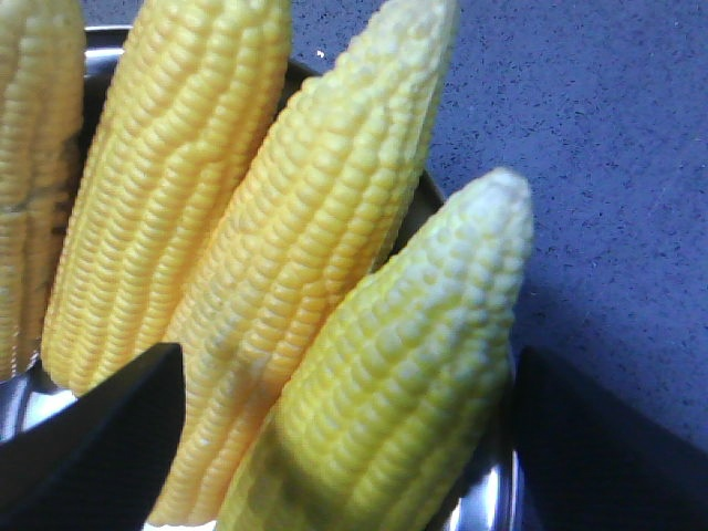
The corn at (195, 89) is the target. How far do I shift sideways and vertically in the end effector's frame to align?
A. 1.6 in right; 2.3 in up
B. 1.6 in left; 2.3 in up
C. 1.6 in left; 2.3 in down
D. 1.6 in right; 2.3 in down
B
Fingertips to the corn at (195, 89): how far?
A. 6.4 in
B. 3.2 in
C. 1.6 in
B
